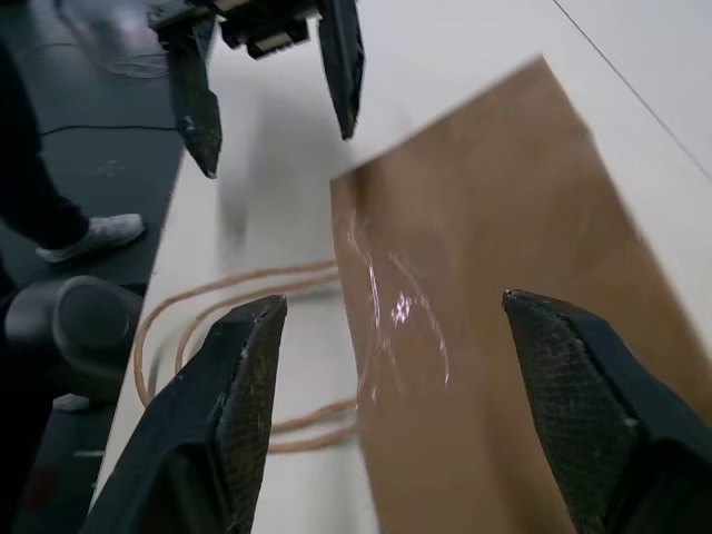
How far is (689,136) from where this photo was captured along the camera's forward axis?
315 mm

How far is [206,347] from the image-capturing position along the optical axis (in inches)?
2.93

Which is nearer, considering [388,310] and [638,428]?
[638,428]

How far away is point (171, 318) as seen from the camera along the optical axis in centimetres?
22.1

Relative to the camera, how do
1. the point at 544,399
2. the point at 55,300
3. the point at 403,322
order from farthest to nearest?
the point at 55,300 → the point at 403,322 → the point at 544,399

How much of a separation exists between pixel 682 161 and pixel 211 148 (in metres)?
0.31

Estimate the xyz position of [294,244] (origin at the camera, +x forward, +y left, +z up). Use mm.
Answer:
(247, 32, 12)

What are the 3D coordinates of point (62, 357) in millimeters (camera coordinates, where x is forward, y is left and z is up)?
(322, 215, -70)

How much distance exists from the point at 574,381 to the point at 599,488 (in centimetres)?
1.6

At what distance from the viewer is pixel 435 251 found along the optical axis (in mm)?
192

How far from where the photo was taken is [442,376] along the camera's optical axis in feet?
0.55

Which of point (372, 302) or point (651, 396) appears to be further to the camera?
point (372, 302)

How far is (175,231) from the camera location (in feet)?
0.84

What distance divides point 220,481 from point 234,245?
0.20m

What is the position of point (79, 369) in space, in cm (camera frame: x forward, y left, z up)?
(33.1, 20.8, -8.1)

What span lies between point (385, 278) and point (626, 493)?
14.8cm

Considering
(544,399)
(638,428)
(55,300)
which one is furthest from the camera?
(55,300)

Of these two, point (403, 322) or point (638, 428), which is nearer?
point (638, 428)

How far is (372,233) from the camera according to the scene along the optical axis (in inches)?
8.73

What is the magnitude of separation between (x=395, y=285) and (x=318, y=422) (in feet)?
0.23

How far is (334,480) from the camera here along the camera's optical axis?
173mm

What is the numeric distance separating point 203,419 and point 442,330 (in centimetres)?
12.9

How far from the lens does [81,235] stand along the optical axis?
1185 millimetres
